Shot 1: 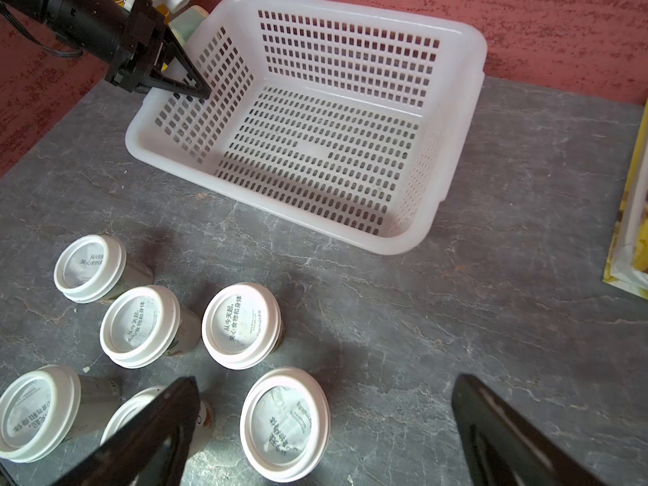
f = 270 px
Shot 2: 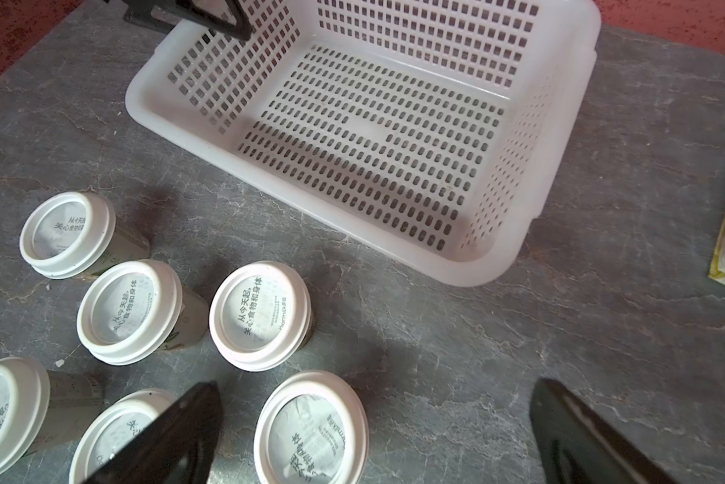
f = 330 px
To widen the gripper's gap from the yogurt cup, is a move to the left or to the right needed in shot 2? right
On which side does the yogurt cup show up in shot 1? left
